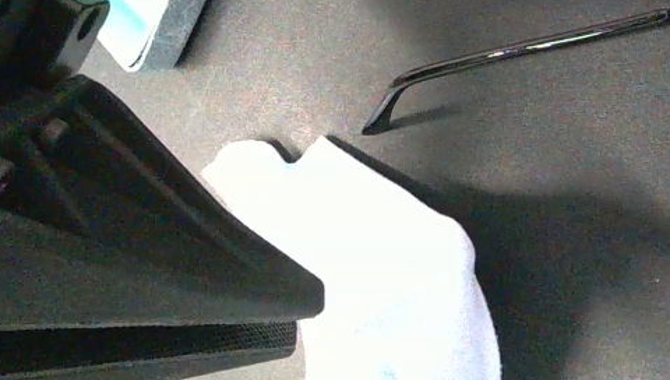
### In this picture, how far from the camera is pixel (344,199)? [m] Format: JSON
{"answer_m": 0.177}

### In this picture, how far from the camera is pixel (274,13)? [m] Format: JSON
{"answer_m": 0.199}

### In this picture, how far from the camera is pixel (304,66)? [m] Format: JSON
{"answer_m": 0.194}

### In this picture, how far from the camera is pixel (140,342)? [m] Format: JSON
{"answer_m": 0.116}

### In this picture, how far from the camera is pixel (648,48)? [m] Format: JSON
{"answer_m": 0.129}

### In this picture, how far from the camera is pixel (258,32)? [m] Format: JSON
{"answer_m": 0.205}

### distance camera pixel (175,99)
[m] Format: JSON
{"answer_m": 0.237}

